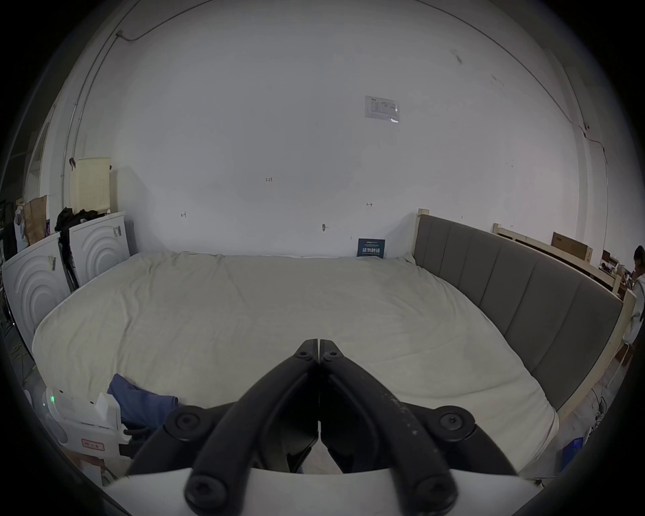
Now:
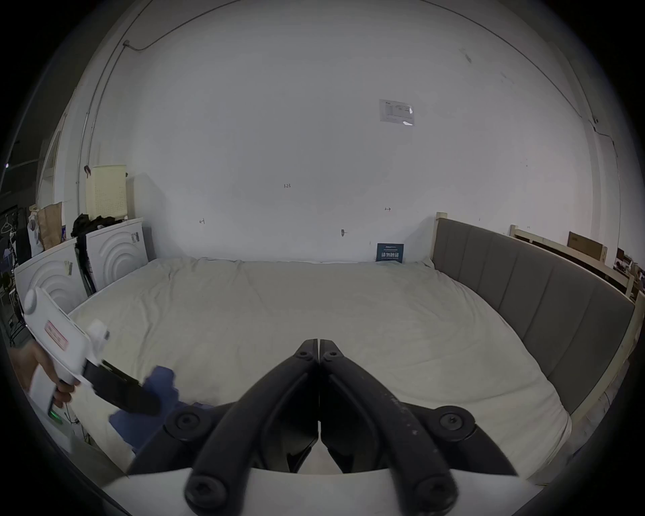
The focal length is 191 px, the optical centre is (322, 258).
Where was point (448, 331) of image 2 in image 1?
[428, 325]
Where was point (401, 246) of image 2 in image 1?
[382, 241]
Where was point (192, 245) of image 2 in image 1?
[174, 239]
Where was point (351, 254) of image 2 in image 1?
[332, 249]
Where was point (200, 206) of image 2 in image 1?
[182, 200]
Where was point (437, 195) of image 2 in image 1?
[419, 192]
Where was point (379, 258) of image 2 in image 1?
[360, 253]
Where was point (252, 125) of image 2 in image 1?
[236, 118]
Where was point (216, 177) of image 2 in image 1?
[199, 170]
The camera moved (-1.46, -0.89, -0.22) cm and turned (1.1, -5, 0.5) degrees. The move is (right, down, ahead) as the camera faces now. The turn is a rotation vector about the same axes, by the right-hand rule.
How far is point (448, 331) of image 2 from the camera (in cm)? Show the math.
Match in image 1: (428, 325)
Lens distortion: too large to triangulate
Estimated depth: about 47.8 cm
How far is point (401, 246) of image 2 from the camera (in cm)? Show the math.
Match in image 1: (382, 241)
Lens distortion: small
Corrected for the turn = (382, 241) rotated by (-1.1, 5, -0.5) degrees = (401, 244)
Disparity in y = 244 - 246 = -2 px, too small to triangulate
Estimated depth: about 115.1 cm
